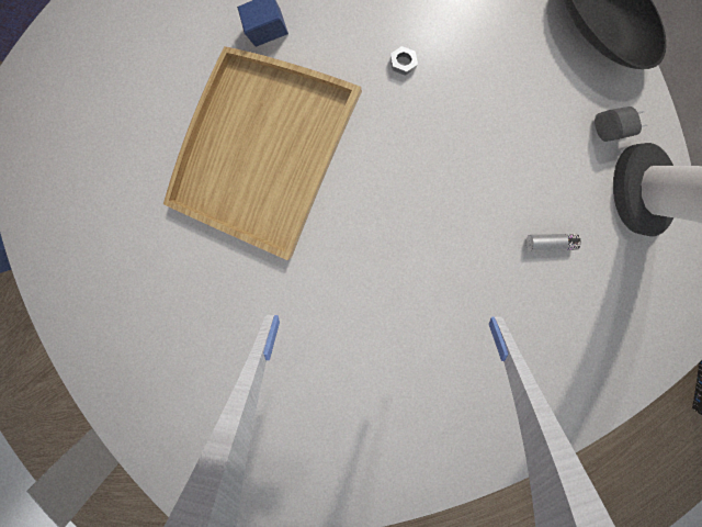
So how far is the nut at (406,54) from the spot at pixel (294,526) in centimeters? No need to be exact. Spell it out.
Fifty-four centimetres

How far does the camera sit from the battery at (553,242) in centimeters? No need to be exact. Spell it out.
Twenty-three centimetres

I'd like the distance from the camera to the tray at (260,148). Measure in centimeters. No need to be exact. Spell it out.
Twenty-four centimetres

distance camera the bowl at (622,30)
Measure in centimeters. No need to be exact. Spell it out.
Nineteen centimetres

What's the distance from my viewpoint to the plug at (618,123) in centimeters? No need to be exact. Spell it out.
Nineteen centimetres

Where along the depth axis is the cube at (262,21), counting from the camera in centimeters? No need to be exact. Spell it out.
Twenty centimetres

